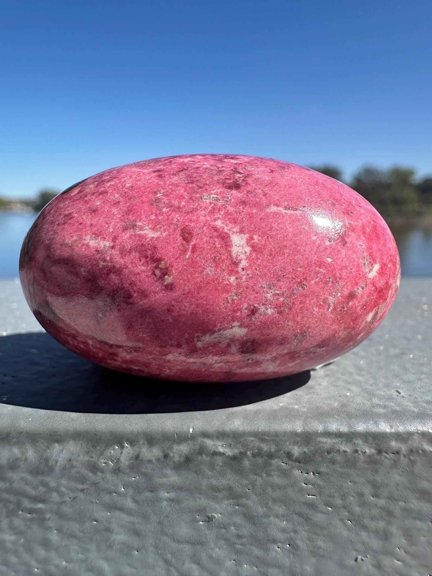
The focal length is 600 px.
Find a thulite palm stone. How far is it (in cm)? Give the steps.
Position in the image: (210, 267)
Edges: (20, 267), (397, 269)
Size in pixels = sqrt((397 - 20)^2 + (269 - 267)^2) = 377 px
Physical size: about 6.4 cm
Depth = focal length * physical size / size in pixels = 600 * 6.4 / 377 = 10.2 cm
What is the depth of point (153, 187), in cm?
10.4
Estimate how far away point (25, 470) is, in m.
0.097
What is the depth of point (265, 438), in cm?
9.9
